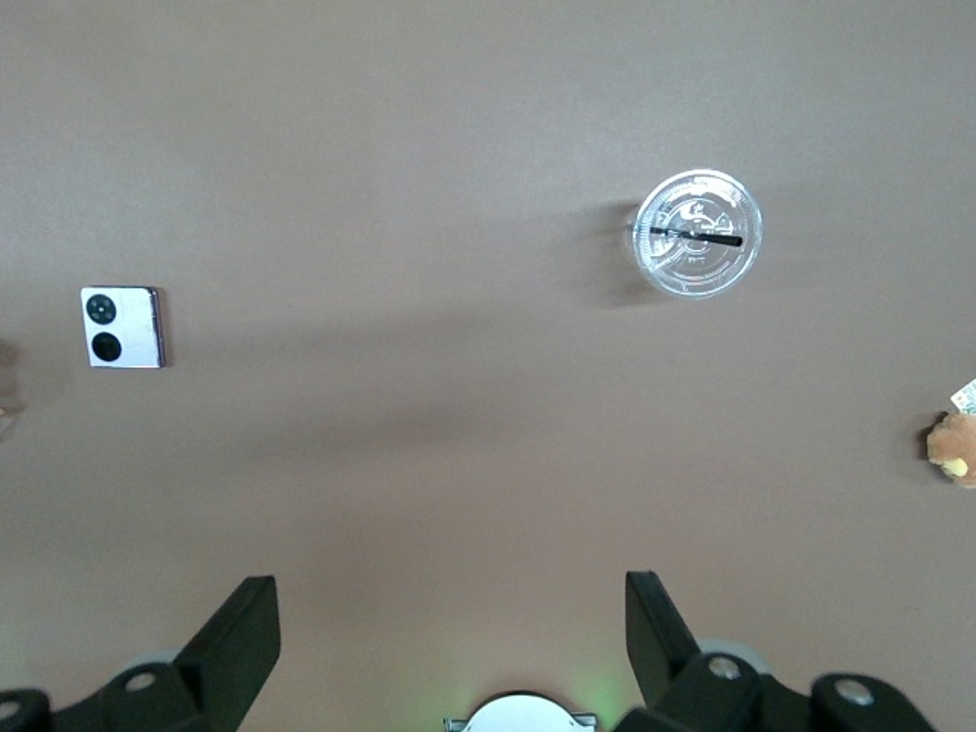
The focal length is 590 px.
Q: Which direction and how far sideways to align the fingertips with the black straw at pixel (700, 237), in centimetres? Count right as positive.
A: 17.1
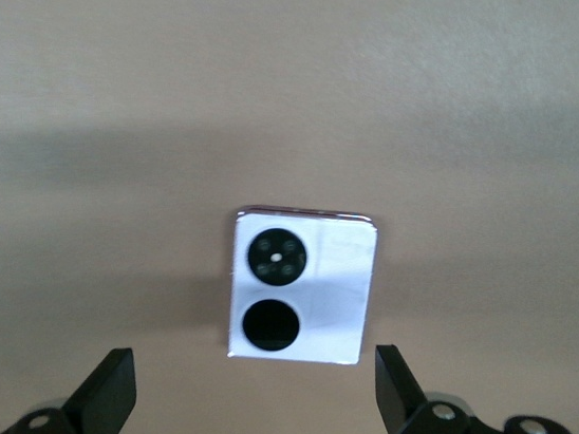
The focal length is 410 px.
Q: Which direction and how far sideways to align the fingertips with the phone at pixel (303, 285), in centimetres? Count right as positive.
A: 2.2
